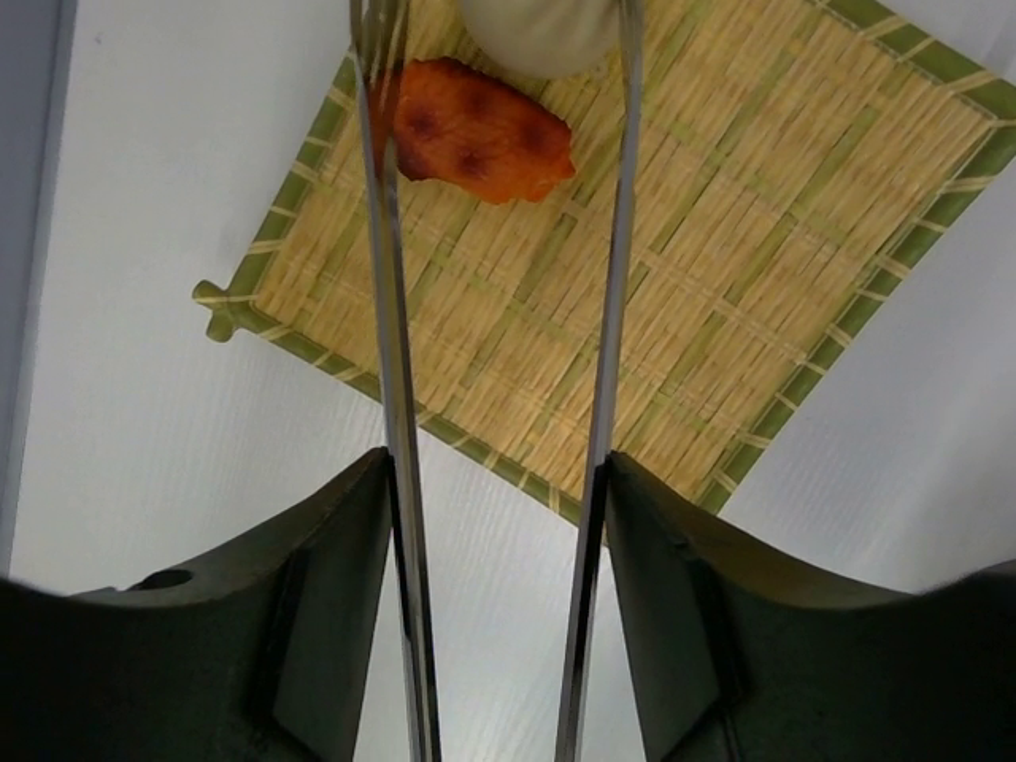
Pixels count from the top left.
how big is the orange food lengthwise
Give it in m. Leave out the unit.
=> 0.062
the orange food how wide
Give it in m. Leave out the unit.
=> 0.038
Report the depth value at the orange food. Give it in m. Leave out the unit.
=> 0.208
